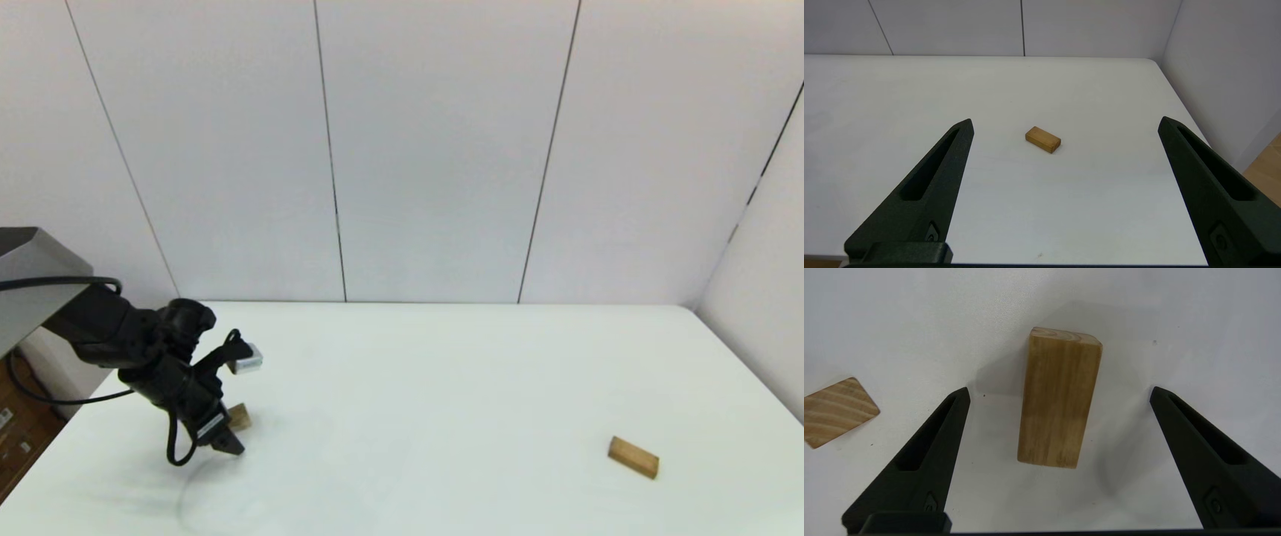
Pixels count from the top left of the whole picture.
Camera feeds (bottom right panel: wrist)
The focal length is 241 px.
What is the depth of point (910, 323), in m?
0.12
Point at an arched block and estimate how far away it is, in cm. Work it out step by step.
Position in the image: (1059, 398)
Opposite edges: (1023, 394), (1090, 403)
Apparent size = sqrt((1090 - 1023)^2 + (403 - 394)^2) = 68 px
Physical size ≈ 2.9 cm
Depth = focal length * physical size / apparent size = 241 * 2.9 / 68 = 10.3 cm
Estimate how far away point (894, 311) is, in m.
0.12
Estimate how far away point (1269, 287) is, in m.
0.11
